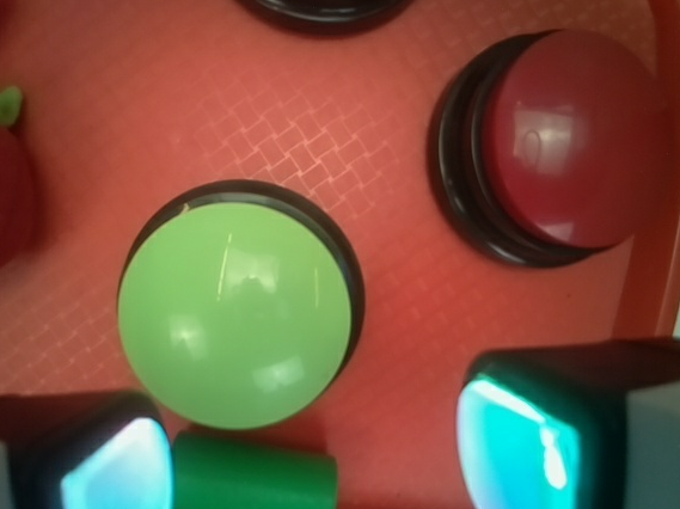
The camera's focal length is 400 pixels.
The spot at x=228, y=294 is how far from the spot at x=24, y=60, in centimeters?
It's about 12.1 cm.
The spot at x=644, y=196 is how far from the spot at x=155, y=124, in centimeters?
It's about 17.7 cm.
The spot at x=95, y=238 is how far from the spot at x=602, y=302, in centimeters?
It's about 21.4 cm.
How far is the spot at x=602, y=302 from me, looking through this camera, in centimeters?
17.4 cm, roughly.
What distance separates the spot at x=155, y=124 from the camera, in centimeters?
Looks like 14.3 cm.
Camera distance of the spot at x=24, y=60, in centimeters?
I'd estimate 13.3 cm.
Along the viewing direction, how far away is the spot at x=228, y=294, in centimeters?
Approximately 11.7 cm.
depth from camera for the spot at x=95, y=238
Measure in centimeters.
The camera is 14.2 cm from the spot at x=95, y=238.
